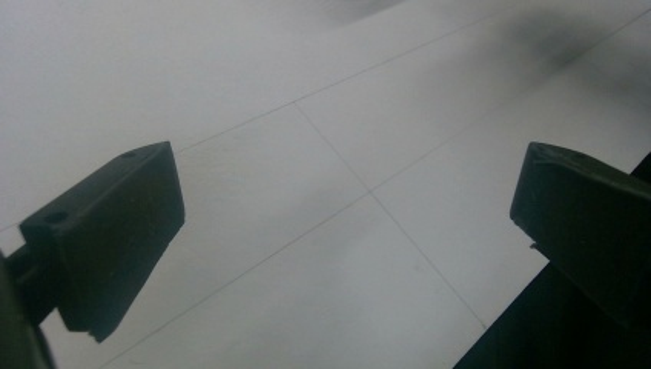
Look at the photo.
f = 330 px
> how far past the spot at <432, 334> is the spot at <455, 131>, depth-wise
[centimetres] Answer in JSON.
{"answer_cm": 8}
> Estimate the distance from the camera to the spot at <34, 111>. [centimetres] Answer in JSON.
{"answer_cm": 22}
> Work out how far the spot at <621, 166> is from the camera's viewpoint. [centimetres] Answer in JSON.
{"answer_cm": 28}
